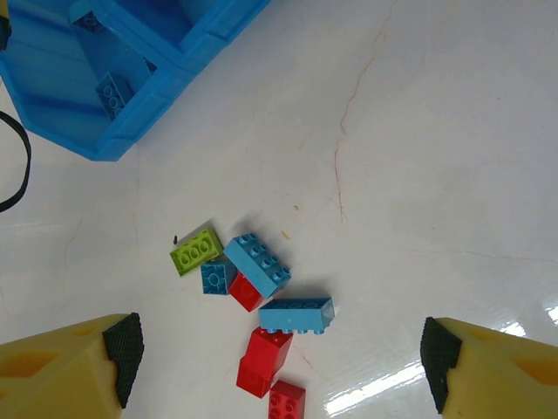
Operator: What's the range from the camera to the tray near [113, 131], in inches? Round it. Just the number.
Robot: 14
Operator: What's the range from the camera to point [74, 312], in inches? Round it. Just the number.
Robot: 20
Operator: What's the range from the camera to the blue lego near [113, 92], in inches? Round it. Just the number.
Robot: 16
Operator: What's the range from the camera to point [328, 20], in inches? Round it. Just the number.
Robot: 12
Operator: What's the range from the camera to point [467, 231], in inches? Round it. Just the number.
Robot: 10
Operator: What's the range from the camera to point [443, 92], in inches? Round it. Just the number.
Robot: 10
